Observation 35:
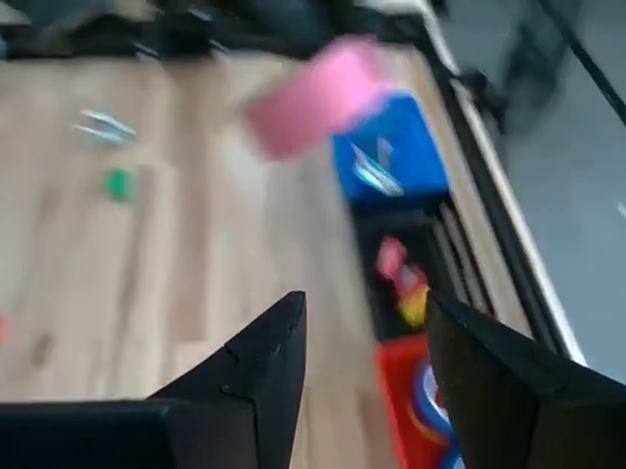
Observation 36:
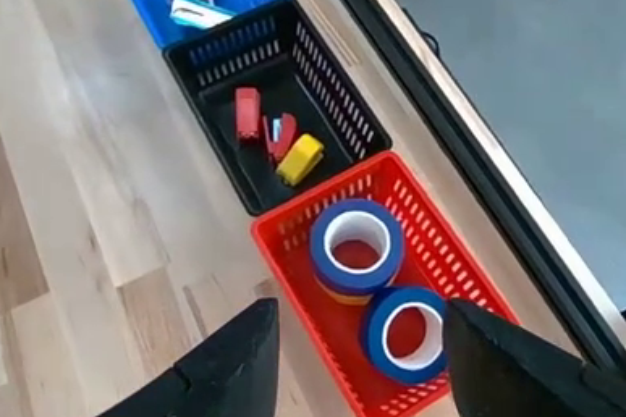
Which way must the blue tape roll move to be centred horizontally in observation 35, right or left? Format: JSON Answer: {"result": "left"}
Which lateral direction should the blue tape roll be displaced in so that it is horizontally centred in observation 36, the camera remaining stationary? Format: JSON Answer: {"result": "left"}
